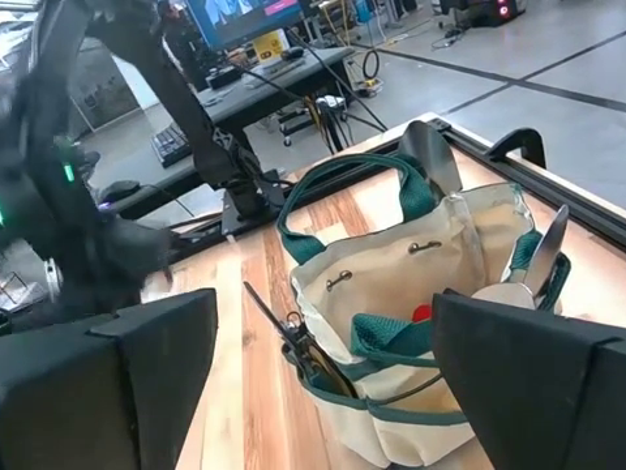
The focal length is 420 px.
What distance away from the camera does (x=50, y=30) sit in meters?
0.404

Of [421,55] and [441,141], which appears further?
[421,55]

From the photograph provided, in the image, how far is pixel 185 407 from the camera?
84mm

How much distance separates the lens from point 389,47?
16.104ft

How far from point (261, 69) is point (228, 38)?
0.140 meters

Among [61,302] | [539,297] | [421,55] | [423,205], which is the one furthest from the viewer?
[421,55]

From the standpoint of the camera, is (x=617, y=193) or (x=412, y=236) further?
(x=617, y=193)

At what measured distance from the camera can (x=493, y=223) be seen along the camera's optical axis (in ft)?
1.185

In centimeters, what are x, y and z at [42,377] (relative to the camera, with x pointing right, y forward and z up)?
(-3.0, 4.5, -1.6)

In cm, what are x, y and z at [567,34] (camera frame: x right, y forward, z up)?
(193.1, 335.6, 152.2)

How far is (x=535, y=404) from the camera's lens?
7.4 centimetres

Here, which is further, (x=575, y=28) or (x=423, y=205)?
(x=575, y=28)

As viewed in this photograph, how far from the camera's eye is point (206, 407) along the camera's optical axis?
0.452m

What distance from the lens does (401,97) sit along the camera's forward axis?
3.600 meters

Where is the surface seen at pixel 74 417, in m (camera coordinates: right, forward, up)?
(-0.030, 0.050, -0.023)

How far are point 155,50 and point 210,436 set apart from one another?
47.4cm

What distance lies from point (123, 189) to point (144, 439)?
1056 mm

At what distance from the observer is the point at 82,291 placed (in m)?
0.375

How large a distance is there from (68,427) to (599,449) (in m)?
0.073

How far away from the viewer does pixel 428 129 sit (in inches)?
13.47

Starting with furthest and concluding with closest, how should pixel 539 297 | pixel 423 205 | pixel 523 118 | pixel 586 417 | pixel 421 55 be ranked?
1. pixel 421 55
2. pixel 523 118
3. pixel 423 205
4. pixel 539 297
5. pixel 586 417

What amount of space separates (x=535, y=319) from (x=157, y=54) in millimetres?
590

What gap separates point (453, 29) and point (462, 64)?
1.019 meters
